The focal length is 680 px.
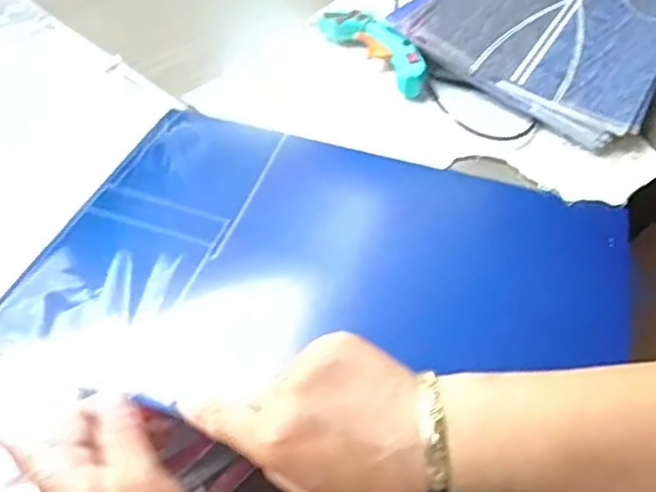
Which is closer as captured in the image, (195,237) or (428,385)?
(428,385)

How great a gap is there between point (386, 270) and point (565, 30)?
1.001 feet

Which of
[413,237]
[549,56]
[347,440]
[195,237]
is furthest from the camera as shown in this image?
[549,56]

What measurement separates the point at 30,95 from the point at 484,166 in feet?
1.381

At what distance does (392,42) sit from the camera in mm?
624

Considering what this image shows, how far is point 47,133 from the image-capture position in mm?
627

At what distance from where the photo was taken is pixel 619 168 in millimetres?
571

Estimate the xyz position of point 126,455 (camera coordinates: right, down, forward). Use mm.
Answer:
(-100, 105, 341)

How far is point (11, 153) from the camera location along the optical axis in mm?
614

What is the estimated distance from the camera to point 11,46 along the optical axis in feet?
2.238

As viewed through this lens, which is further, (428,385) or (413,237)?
(413,237)

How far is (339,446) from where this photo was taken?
307mm

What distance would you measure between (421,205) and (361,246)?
62 millimetres

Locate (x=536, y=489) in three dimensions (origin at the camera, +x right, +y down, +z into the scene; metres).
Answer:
(0.098, 0.115, 0.310)

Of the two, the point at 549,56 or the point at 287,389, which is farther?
the point at 549,56

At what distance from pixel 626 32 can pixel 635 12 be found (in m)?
0.042

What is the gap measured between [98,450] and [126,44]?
0.598 m

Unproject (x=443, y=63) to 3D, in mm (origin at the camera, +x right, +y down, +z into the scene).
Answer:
(103, -161, 605)

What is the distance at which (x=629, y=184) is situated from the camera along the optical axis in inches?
22.07

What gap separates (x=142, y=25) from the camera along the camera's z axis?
834 millimetres

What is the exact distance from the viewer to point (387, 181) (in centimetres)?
55.3

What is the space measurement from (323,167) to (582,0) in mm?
338

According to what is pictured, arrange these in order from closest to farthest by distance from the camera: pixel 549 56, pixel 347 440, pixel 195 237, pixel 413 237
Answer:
1. pixel 347 440
2. pixel 195 237
3. pixel 413 237
4. pixel 549 56
